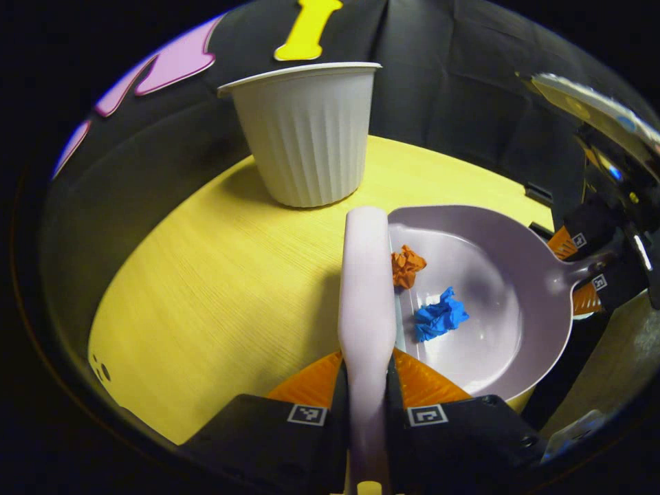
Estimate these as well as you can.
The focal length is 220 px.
- How much distance separates the camera from the point at (460, 331) (cm)? No need to be exact. Leave out the unit.
= 18
- The point at (372, 393) — depth (cm)? No need to be exact. Leave out the unit.
= 9
- how far away is the point at (460, 331) from the point at (372, 393)
Use cm. No need to be exact. Leave out the unit.
= 15
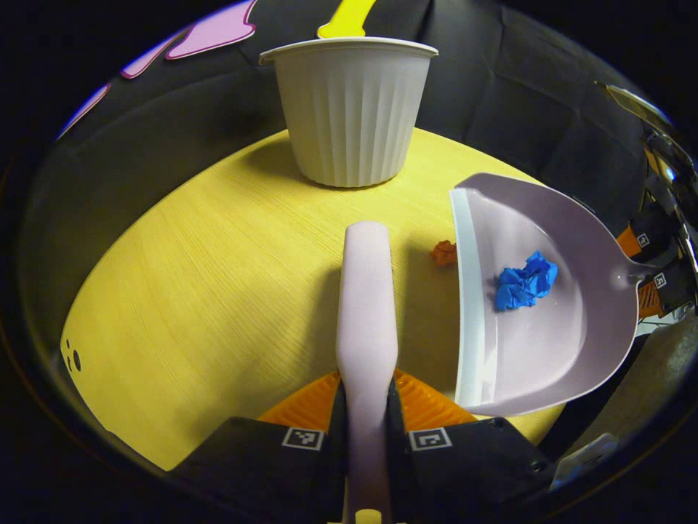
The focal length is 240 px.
- How much distance separates the camera from the point at (419, 165) (cm)? No need to be exact. Leave out the unit.
= 37
- The point at (267, 353) — depth (cm)? No need to be exact. Leave out the unit.
= 20
- how far away is the point at (419, 165) from the point at (267, 353)
Use cm. No need to be exact. Leave out the unit.
= 40
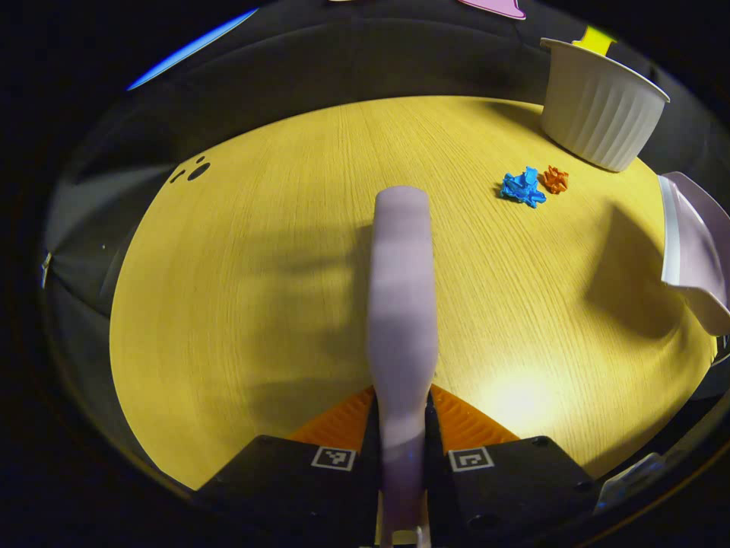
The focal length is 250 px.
- How much distance separates the camera from the point at (508, 406) (cm)? No need to be exact. Leave out the unit.
= 12
- The point at (506, 159) — depth (cm)? No need to be exact. Leave out the unit.
= 23
- how far away is the point at (506, 159) from the point at (336, 113)
Use cm. No need to be exact. Leave out the unit.
= 32
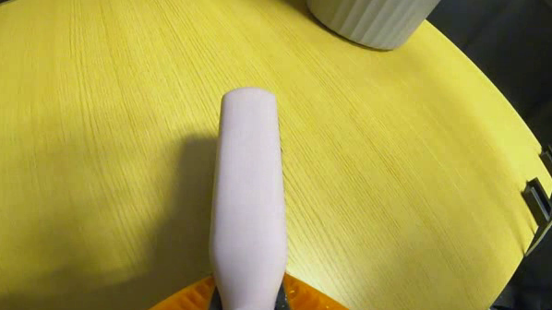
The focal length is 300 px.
- How much distance separates the camera from the point at (89, 288) (cm)? No need to be exact. Leave out the unit.
= 14
- The point at (141, 137) — depth (cm)? No need to be exact. Leave out the unit.
= 19
- how far away is the point at (433, 141) from the point at (102, 236)
Use cm. No need to be exact. Leave out the unit.
= 31
